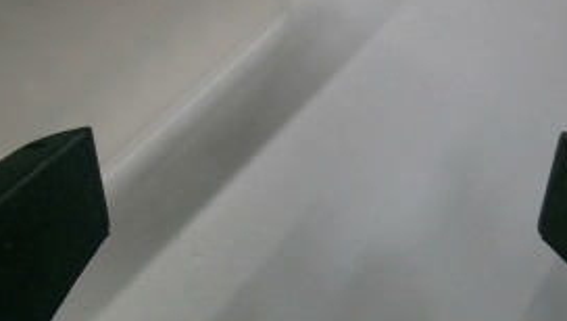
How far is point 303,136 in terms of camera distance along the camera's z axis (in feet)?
0.529

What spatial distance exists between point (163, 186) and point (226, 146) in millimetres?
26

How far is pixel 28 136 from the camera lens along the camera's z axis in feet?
0.429

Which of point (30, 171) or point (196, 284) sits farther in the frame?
point (196, 284)

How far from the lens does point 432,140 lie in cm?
15.2

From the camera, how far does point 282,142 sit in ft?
0.530

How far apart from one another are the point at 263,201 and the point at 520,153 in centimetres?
8.5

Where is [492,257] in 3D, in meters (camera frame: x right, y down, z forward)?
(0.061, 0.028, 0.130)

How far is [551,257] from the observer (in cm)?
12.7

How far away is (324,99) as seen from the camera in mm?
168

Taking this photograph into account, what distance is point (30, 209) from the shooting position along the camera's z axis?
0.226 ft

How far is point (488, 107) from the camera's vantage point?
0.509 feet

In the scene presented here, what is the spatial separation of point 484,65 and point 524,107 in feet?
0.072

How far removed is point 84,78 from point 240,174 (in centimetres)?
5.8

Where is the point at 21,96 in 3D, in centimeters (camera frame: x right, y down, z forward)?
(-7.0, -1.7, 12.2)

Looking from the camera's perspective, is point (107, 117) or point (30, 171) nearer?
point (30, 171)

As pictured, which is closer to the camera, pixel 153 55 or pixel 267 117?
pixel 153 55
